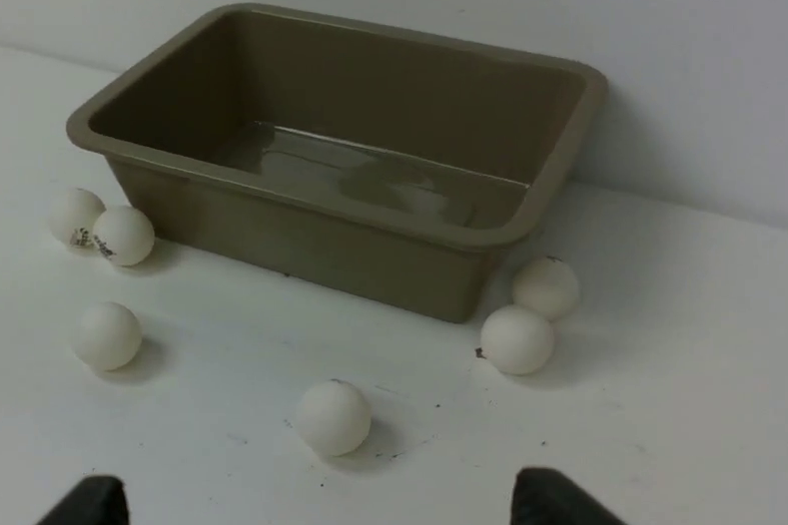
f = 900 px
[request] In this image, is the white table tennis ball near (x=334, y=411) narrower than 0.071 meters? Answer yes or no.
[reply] Yes.
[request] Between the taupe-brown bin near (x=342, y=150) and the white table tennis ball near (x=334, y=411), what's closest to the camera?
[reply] The white table tennis ball.
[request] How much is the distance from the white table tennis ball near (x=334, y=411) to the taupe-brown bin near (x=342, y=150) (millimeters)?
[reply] 303 millimeters.
